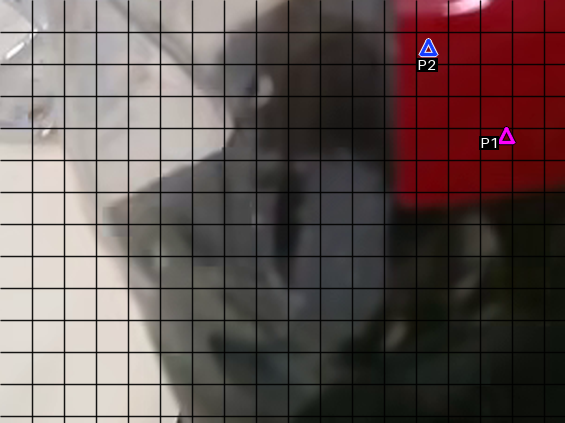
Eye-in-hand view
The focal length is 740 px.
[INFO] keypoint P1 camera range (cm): 9
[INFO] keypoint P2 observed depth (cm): 9
